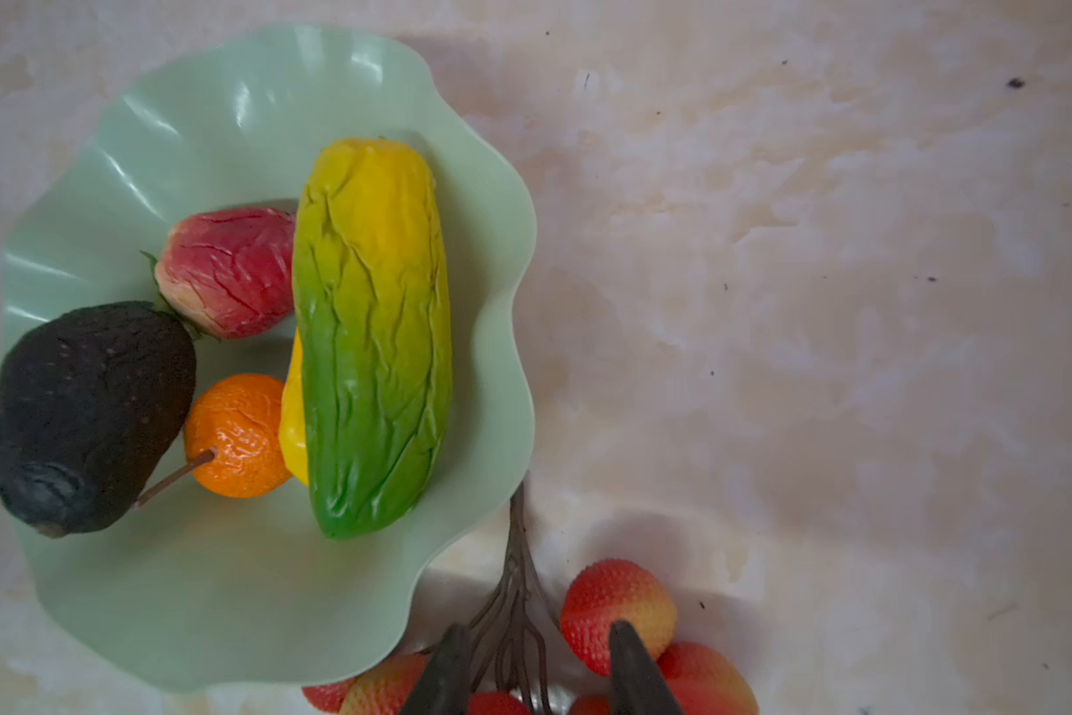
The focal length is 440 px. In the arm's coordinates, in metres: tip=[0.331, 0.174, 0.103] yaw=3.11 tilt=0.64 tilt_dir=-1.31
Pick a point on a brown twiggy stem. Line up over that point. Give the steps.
Brown twiggy stem: pixel (516, 546)
Spot straight below the gripper: (578, 555)
Error right in the image ≈ -0.026 m
Error up in the image ≈ 0.003 m
Image right, in the arm's axes = (cos(yaw), sin(yaw)) = (cos(3.11), sin(3.11)) = (-1.000, 0.032)
Image up, in the arm's axes = (-sin(yaw), cos(yaw)) = (-0.032, -1.000)
Move = error right × image right + error up × image up = -0.026 × (-1.000, 0.032) + 0.003 × (-0.032, -1.000) = (0.026, -0.004) m
New position = tip + move = (0.331, 0.174) + (0.026, -0.004) = (0.357, 0.170) m
Length of the move = √(0.026² + (-0.004)²) = 0.026 m
Lined up to begin with (within 0.02 m)? 0.026 ≥ 0.02, so no
